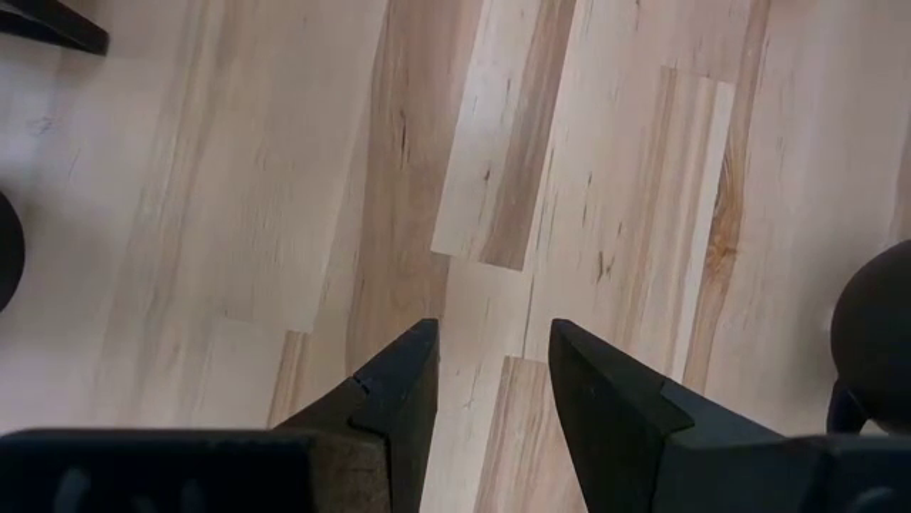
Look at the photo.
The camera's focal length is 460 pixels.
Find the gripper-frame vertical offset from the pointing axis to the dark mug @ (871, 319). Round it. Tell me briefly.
Move the gripper 0.03 meters down.
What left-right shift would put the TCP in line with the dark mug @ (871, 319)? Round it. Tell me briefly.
Something like 0.16 meters to the right.
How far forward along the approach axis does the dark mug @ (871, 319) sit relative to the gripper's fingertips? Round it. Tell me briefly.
Roughly 0.08 meters ahead of the tips.
